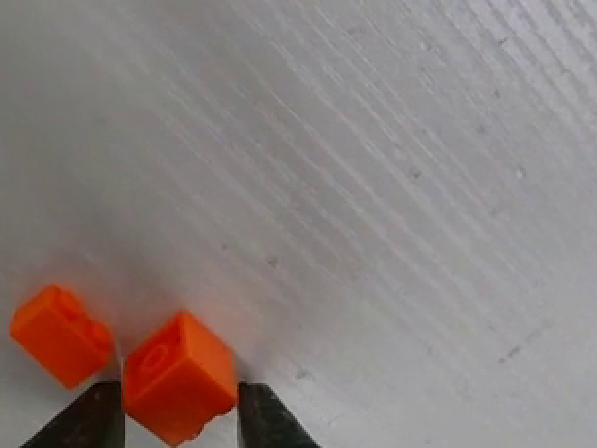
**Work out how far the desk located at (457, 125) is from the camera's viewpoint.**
13.4cm

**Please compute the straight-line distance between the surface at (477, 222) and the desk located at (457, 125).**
1.9cm

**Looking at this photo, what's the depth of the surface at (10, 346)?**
13.7cm

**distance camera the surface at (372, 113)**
13.0cm

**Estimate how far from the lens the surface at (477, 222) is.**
14.2cm

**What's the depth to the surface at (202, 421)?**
13.5cm

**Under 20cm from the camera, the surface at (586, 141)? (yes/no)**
yes

